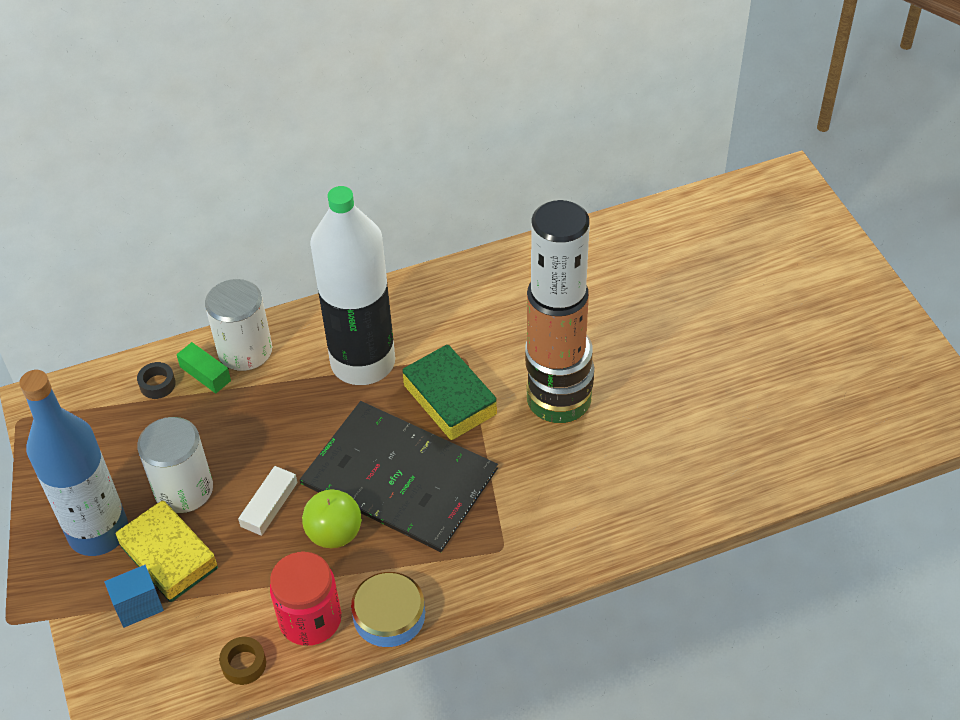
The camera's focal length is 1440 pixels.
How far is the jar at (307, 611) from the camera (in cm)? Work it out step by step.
Physical size ≈ 11.2 cm
Edges: (295, 553), (314, 644)
Size in the image = sqrt((314 - 295)^2 + (644 - 553)^2) = 93 px
Distance = focal length * physical size / size in the image = 1440 * 11.2 / 93 = 173.4 cm
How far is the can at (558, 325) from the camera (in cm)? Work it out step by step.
Physical size ≈ 7.1 cm
Edges: (527, 324), (586, 327)
Size in the image = sqrt((586 - 527)^2 + (327 - 324)^2) = 59 px
Distance = focal length * physical size / size in the image = 1440 * 7.1 / 59 = 173.3 cm
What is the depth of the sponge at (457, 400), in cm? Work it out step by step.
Physical size ≈ 12.0 cm
Edges: (421, 358), (478, 424)
Size in the image = sqrt((478 - 421)^2 + (424 - 358)^2) = 87 px
Distance = focal length * physical size / size in the image = 1440 * 12.0 / 87 = 198.6 cm
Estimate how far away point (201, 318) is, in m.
2.298
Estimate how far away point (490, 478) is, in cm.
182.1
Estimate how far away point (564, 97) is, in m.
2.228
